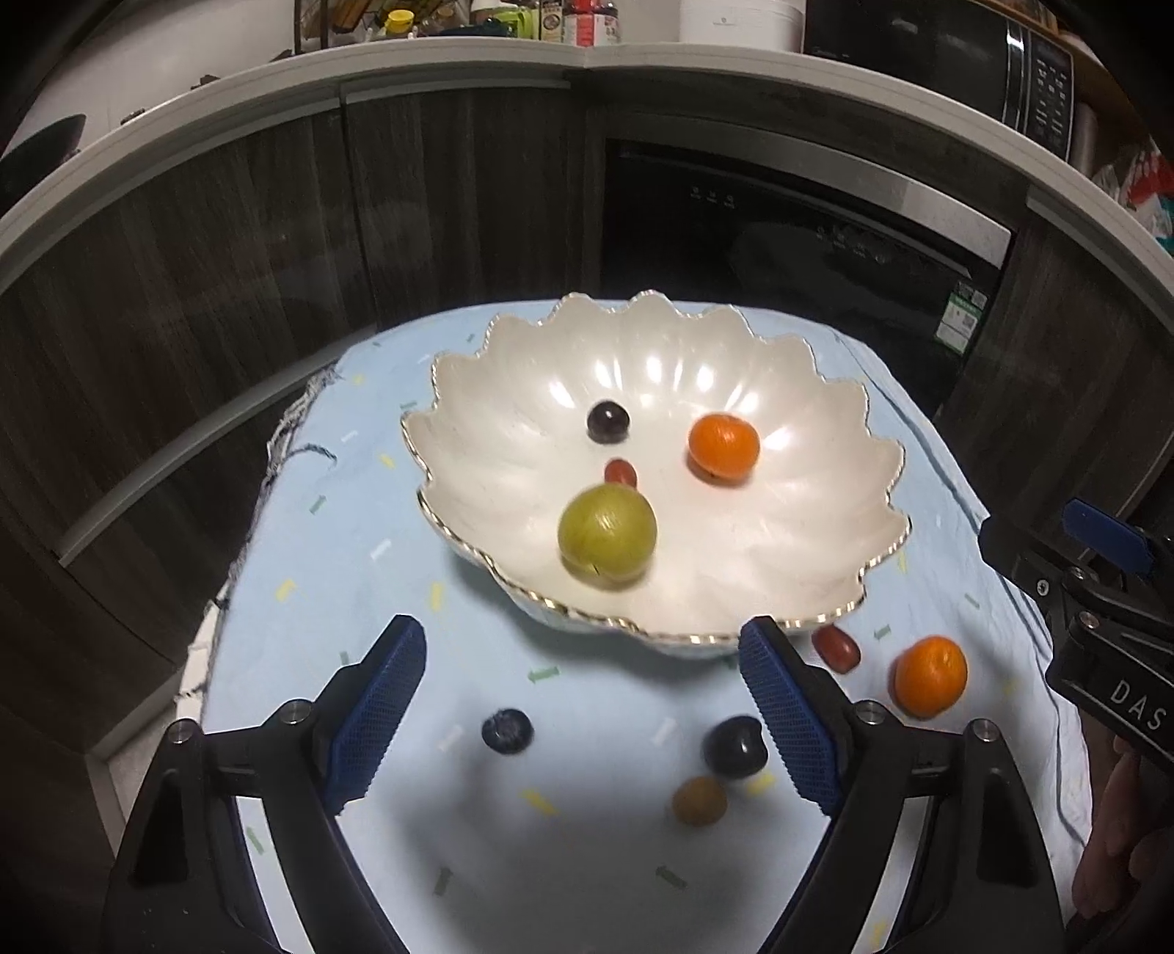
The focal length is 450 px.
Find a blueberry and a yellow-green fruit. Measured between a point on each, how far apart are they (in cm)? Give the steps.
Blueberry: at (507, 730), depth ≈ 17.3 cm
Yellow-green fruit: at (609, 525), depth ≈ 20.2 cm
Gap across the image ≈ 9.8 cm
Depth gap = 20.2 − 17.3 = 2.9 cm
Straight-line distance = √(gap across the image² + depth gap²) = √(9.8² + 2.9²) = 10.2 cm
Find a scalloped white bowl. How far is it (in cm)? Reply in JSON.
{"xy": [784, 544], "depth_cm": 24.1}
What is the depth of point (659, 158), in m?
0.504
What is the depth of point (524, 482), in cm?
27.3
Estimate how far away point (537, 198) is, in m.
0.579
